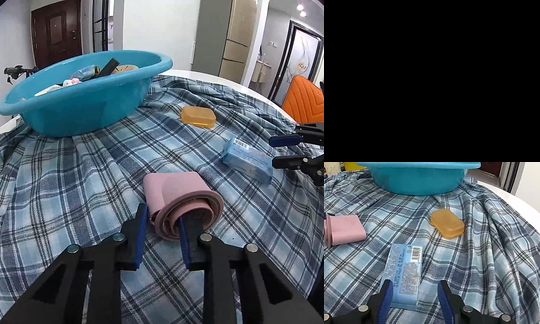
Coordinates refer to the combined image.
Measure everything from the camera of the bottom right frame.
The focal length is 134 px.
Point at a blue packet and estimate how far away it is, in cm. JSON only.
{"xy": [405, 271], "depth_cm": 14.6}
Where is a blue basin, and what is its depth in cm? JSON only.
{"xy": [414, 177], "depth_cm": 24.2}
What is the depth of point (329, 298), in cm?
14.0
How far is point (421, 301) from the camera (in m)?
0.143
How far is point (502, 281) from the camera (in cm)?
13.5
